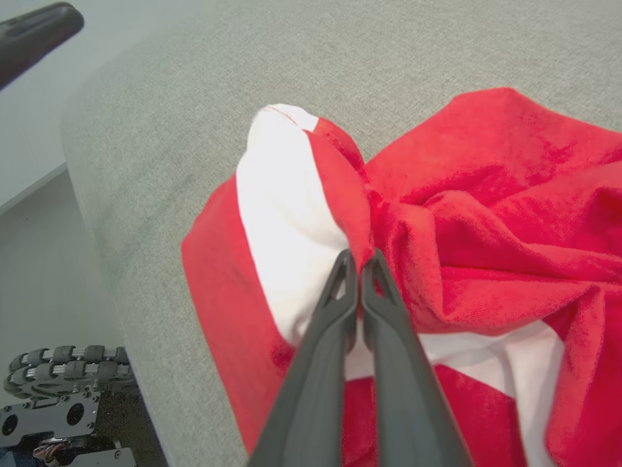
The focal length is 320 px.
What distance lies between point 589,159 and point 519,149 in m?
0.032

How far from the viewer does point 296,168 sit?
0.379 ft

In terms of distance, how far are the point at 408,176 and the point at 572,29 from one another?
22.7 centimetres

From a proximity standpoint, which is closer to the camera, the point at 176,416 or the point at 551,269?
the point at 551,269

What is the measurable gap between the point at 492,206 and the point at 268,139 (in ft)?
0.297

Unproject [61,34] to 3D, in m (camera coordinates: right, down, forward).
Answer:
(-0.119, -0.095, 0.159)

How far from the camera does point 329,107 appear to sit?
0.236m

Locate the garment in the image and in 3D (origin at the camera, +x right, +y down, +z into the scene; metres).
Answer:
(549, 215), at (0.086, -0.007, 0.106)

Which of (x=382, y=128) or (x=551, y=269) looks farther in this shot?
(x=382, y=128)

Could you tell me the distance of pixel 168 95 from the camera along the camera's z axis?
329 millimetres

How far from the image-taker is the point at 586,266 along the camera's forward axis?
0.332 ft

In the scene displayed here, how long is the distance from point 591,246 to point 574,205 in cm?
2.2

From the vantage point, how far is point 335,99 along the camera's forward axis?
0.782 ft

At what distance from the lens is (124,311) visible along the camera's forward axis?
23.0 centimetres

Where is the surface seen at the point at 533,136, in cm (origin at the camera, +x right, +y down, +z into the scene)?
(9.1, -4.0, 12.0)

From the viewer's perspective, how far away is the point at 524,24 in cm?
22.9

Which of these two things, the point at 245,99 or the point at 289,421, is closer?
the point at 289,421

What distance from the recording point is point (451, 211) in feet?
0.345
